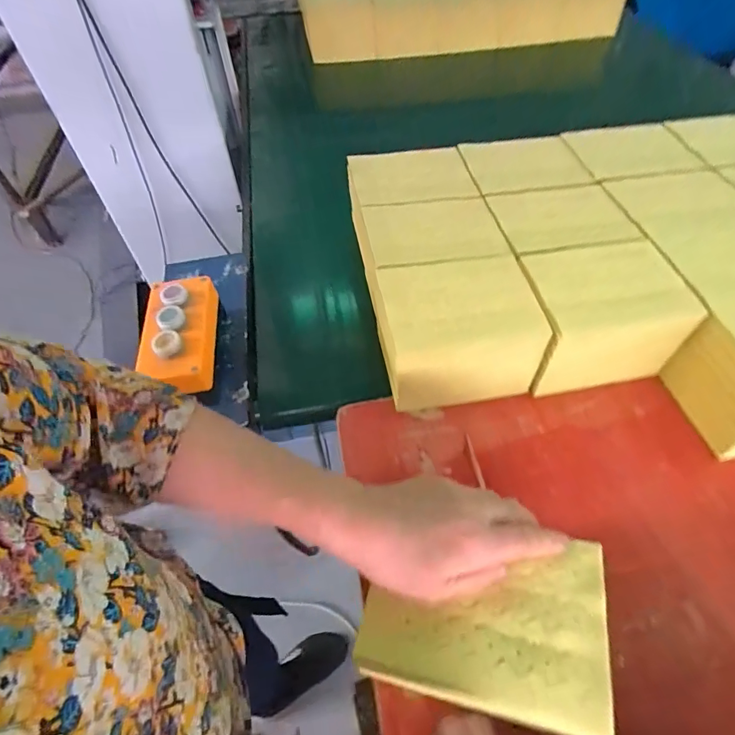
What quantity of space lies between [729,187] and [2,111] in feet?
6.904

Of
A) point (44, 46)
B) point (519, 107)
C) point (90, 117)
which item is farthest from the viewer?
point (519, 107)

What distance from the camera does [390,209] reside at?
59.2 cm

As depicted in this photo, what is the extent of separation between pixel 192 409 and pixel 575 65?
1.521 metres

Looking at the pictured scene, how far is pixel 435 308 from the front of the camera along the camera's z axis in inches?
19.06

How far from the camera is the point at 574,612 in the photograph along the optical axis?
31.0 cm

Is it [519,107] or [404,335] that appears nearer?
[404,335]

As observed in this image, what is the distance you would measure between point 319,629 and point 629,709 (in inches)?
36.35

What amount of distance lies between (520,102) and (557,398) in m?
1.280

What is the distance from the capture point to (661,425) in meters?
0.520

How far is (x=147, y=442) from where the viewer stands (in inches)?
12.47

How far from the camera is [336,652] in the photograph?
44.31 inches

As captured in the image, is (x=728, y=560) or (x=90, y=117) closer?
(x=728, y=560)

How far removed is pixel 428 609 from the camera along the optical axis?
1.031 feet

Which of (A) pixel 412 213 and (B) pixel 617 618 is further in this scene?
(A) pixel 412 213

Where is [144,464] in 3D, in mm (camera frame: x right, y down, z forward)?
(-154, 67, 316)

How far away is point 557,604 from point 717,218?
0.520 metres

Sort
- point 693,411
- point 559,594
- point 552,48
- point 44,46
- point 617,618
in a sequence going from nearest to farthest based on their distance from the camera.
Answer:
point 559,594 → point 617,618 → point 693,411 → point 44,46 → point 552,48

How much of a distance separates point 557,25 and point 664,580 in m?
1.439

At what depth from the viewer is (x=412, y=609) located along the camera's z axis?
1.026 feet

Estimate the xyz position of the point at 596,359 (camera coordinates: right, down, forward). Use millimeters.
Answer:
(253, -9, 505)

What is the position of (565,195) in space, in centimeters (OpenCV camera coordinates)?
(26.1, -22.6, 60.0)

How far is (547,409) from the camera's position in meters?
0.541
